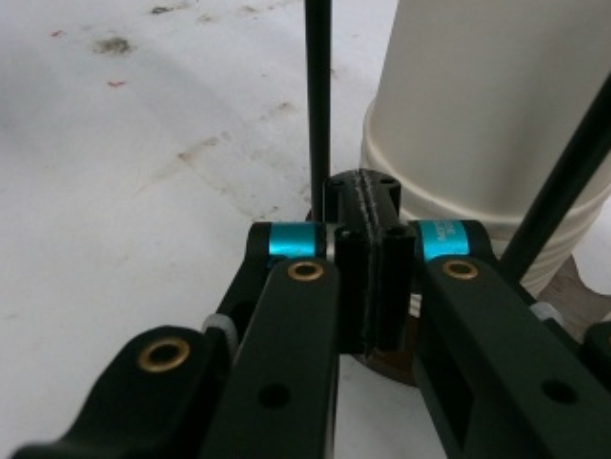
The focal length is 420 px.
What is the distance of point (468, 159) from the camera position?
0.324 feet

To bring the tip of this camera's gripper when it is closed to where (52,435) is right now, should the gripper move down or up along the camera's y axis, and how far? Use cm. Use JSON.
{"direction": "down", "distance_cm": 5.6}

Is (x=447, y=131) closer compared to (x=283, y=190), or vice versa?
(x=447, y=131)

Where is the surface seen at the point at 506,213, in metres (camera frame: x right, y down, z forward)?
(0.048, -0.004, 0.097)

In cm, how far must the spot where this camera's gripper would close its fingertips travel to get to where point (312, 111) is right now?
4.2

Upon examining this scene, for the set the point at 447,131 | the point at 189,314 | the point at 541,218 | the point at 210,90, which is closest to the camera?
the point at 541,218

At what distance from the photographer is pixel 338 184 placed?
0.101 m

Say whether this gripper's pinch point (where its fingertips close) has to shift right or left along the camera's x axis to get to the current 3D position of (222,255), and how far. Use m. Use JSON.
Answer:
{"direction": "left", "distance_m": 0.048}

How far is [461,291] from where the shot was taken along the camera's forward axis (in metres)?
0.064

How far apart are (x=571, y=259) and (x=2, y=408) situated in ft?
0.699

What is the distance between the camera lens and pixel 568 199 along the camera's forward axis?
0.237 feet

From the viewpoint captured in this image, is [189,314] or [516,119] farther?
[189,314]

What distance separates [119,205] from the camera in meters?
0.195

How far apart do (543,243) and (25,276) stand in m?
0.182

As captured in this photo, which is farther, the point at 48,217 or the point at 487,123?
the point at 48,217

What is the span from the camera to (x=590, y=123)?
65 millimetres

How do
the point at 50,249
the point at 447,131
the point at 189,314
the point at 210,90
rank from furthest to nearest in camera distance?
the point at 210,90 → the point at 50,249 → the point at 189,314 → the point at 447,131

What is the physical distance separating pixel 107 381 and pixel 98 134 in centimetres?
21.1

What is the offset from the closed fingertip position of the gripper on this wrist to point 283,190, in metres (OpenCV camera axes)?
(-0.024, -0.025, 0.087)

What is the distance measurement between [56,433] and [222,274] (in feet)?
0.238

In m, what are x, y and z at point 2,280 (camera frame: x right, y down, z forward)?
(-0.119, 0.020, 0.168)

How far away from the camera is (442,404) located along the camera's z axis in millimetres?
72

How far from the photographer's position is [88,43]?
30.6 centimetres

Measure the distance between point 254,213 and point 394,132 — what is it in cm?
9.6

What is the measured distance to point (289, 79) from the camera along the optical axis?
26.8cm

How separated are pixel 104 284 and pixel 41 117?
0.137 meters

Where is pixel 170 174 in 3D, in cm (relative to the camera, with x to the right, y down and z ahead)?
(-6.6, -2.7, 20.8)
